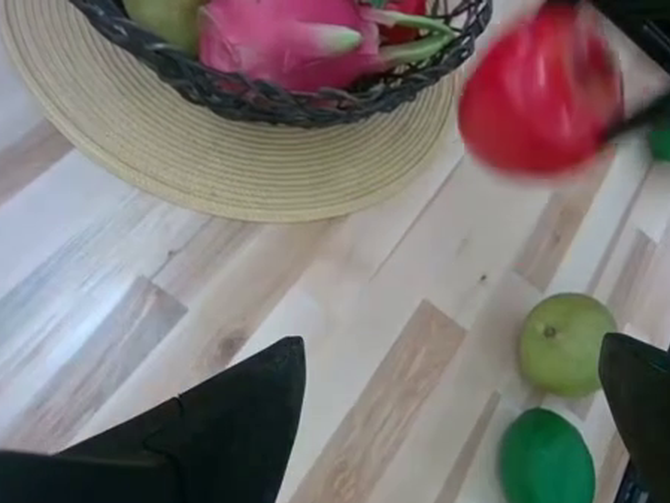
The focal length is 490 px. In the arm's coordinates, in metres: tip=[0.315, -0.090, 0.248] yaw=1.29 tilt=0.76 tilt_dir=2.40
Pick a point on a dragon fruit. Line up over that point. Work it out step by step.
Dragon fruit: at (300, 44)
Going straight down, the gripper lands at: (282, 407)
Offset right in the image: about -0.023 m (measured in the arm's xy plane; from this camera angle, the point appears right of the landing spot)
Offset up in the image: about 0.206 m
Image right, in the arm's axes = (cos(yaw), sin(yaw)) = (cos(1.29), sin(1.29)) = (0.277, 0.961)
Image up, in the arm's axes = (-sin(yaw), cos(yaw)) = (-0.961, 0.277)
Move = offset right * image right + offset up * image up = -0.023 * (0.277, 0.961) + 0.206 * (-0.961, 0.277) = (-0.204, 0.035) m
Goal = tip + move = (0.315, -0.090) + (-0.204, 0.035) = (0.111, -0.055) m
Distance to move = sqrt((-0.204)^2 + 0.035^2) = 0.207 m
Lined up before moving (within 0.02 m)? 0.207 >= 0.02, so no
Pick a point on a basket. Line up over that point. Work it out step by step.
Basket: at (273, 105)
Going straight down, the gripper lands at: (282, 407)
Offset right in the image: about -0.034 m
Offset up in the image: about 0.171 m
Image right, in the arm's axes = (cos(yaw), sin(yaw)) = (cos(1.29), sin(1.29)) = (0.277, 0.961)
Image up, in the arm's axes = (-sin(yaw), cos(yaw)) = (-0.961, 0.277)
Move = offset right * image right + offset up * image up = -0.034 * (0.277, 0.961) + 0.171 * (-0.961, 0.277) = (-0.174, 0.015) m
Goal = tip + move = (0.315, -0.090) + (-0.174, 0.015) = (0.141, -0.075) m
Distance to move = sqrt((-0.174)^2 + 0.015^2) = 0.175 m
Lined up before moving (within 0.02 m)? 0.175 >= 0.02, so no
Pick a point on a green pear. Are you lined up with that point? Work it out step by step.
Green pear: at (569, 323)
Going straight down, the gripper lands at: (282, 407)
Offset right in the image: about 0.197 m
Offset up in the image: about 0.062 m
Image right, in the arm's axes = (cos(yaw), sin(yaw)) = (cos(1.29), sin(1.29)) = (0.277, 0.961)
Image up, in the arm's axes = (-sin(yaw), cos(yaw)) = (-0.961, 0.277)
Move = offset right * image right + offset up * image up = 0.197 * (0.277, 0.961) + 0.062 * (-0.961, 0.277) = (-0.005, 0.206) m
Goal = tip + move = (0.315, -0.090) + (-0.005, 0.206) = (0.310, 0.116) m
Distance to move = sqrt((-0.005)^2 + 0.206^2) = 0.206 m
Lined up (within 0.02 m)? 0.206 >= 0.02, so no
